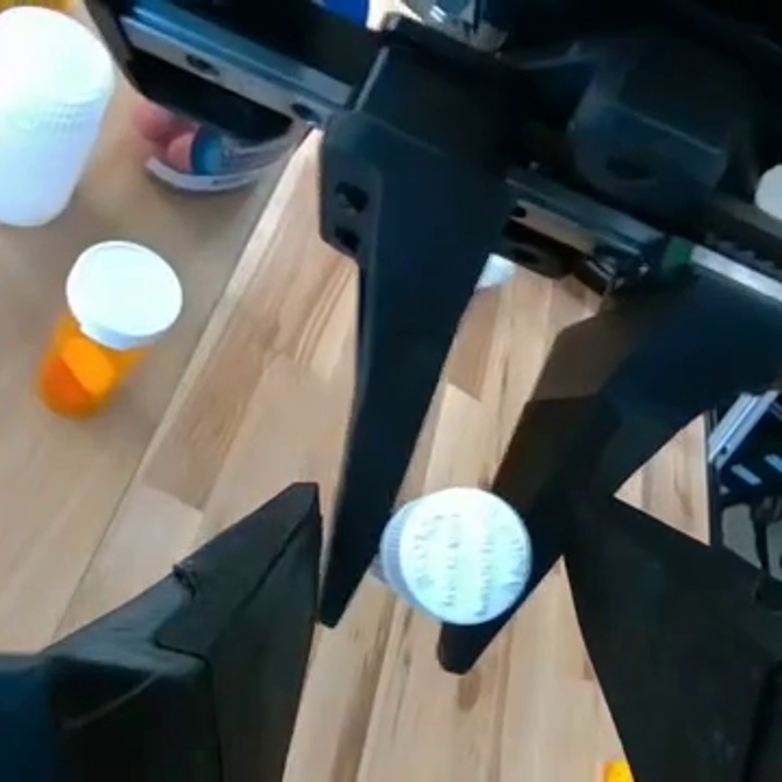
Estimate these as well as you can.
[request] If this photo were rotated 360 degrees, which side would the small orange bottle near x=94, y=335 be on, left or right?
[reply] left
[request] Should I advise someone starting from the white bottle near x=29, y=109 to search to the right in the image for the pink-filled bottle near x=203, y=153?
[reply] yes
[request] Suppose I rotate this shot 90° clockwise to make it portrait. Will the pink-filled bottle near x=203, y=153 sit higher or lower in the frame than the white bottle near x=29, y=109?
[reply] lower
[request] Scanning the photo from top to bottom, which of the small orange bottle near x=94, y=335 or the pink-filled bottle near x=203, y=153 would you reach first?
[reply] the pink-filled bottle
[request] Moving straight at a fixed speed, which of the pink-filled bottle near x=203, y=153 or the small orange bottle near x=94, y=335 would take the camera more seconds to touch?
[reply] the pink-filled bottle
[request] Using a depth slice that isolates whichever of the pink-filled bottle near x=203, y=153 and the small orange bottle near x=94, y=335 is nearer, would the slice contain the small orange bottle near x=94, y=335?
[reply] yes
